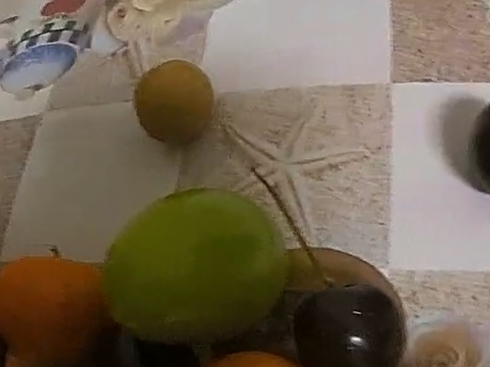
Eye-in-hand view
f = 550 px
Scrolling through this picture from its lower end, which of the small brown round fruit at (173, 101) or the dark glossy plum do you come across first?
The dark glossy plum
If x-coordinates increased from the right edge toward the left edge, would the dark glossy plum have a higher x-coordinate than the small brown round fruit at (173, 101)?
No
Which half, bottom or top, does the dark glossy plum occupy after the frame is given a three-quarter turn anticlockwise?
Bottom
